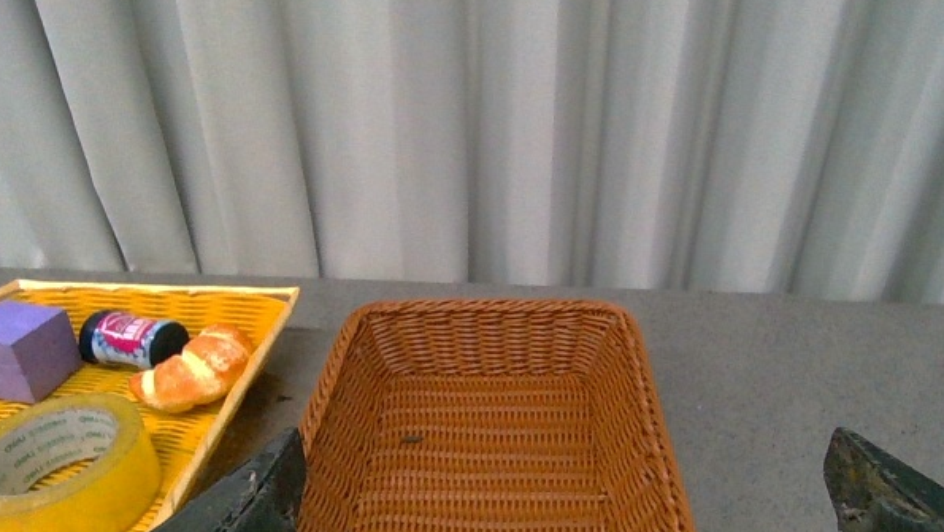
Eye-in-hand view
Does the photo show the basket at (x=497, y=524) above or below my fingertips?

below

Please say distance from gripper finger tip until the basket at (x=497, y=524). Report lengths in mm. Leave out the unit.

338

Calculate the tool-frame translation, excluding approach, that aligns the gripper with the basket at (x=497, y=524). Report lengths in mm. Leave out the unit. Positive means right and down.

-11, +265

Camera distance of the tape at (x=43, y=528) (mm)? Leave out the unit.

379

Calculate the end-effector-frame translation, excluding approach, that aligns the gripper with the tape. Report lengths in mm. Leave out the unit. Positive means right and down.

-285, +239

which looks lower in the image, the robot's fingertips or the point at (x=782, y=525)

the point at (x=782, y=525)

